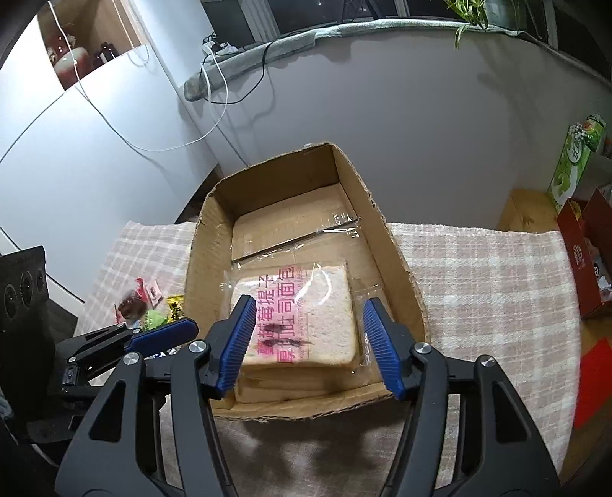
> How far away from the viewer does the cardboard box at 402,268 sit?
14.7 cm.
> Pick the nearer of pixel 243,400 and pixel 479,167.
Pixel 243,400.
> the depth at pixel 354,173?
21.7 cm.
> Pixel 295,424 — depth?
15.0 cm.
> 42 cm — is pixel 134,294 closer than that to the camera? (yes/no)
Yes.
